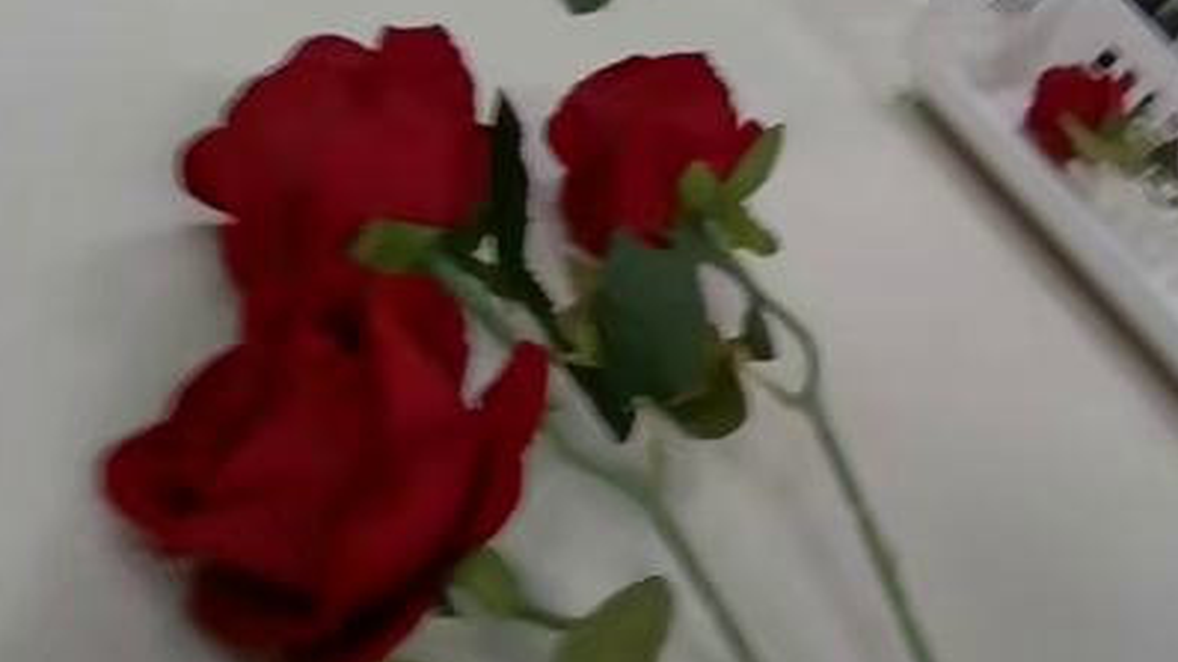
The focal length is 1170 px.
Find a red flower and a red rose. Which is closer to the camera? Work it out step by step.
Red flower: pixel (1060, 96), depth ≈ 83.8 cm
Red rose: pixel (630, 141), depth ≈ 40.1 cm
Compare the depths: 40.1 < 83.8
Closer: red rose
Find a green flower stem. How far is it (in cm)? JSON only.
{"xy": [811, 393], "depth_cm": 46.1}
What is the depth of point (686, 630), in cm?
34.0
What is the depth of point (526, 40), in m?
0.513
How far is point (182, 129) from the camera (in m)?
0.345
